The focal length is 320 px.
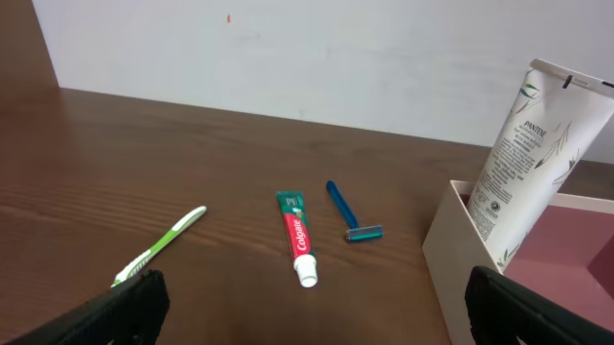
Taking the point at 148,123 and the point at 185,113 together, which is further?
the point at 185,113

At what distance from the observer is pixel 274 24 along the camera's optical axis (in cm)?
53.4

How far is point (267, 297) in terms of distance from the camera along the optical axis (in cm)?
28.2

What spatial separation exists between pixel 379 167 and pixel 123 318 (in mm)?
456

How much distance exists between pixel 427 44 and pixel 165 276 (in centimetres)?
50.9

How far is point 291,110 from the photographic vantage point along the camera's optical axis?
615 mm

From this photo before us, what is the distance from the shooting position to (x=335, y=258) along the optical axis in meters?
0.329

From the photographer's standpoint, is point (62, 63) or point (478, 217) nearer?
point (478, 217)

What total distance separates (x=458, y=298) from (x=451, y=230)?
0.058 meters

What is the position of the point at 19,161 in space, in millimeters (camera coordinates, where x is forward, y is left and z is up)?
(420, 382, 15)

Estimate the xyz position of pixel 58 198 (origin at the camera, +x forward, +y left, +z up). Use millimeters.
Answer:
(366, 288, -30)

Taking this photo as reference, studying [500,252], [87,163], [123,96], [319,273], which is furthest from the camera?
[123,96]

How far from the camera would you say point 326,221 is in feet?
1.239

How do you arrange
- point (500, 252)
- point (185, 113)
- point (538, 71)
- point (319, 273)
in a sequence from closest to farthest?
point (538, 71), point (500, 252), point (319, 273), point (185, 113)

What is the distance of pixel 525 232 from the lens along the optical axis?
0.244 m

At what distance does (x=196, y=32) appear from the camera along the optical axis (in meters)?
0.556

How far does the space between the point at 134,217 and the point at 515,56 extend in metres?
0.612

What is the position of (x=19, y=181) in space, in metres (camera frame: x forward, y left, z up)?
(0.383, 0.349, -0.011)

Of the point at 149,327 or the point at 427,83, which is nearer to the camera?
the point at 149,327

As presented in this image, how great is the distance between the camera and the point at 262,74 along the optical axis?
1.914 feet

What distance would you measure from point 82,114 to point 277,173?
38.3cm

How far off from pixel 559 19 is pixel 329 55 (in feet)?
1.184

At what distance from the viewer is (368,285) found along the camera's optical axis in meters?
0.305
